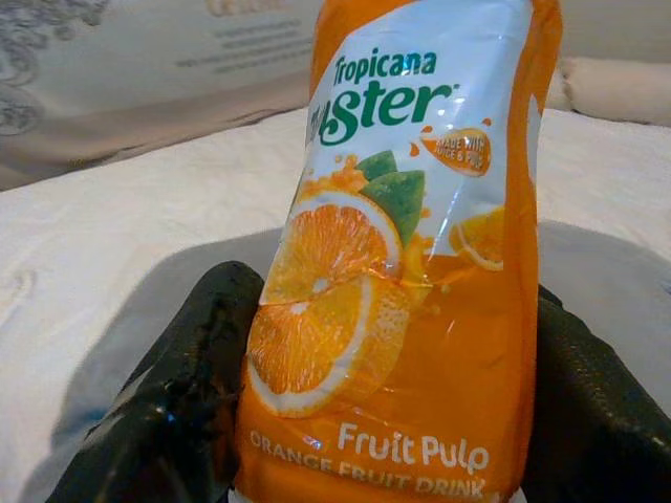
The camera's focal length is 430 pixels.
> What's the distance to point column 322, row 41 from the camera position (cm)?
It's roughly 8.9 cm from the lens.
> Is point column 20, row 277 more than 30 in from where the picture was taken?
no
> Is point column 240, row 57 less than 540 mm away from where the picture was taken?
no
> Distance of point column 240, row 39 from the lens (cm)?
Approximately 85.4 cm.
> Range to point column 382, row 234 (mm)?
67 mm, roughly.
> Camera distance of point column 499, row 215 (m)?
Maybe 0.067 m.
